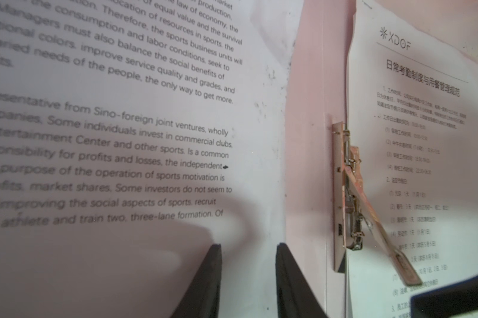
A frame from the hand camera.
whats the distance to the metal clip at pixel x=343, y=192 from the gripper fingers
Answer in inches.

Approximately 3.4 inches

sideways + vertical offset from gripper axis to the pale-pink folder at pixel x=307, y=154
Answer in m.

Right 0.043 meters, then up 0.022 meters

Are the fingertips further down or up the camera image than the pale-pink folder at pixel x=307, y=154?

Down

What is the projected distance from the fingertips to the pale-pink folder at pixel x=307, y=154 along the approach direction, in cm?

Approximately 5.6 centimeters

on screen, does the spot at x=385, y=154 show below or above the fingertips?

Above

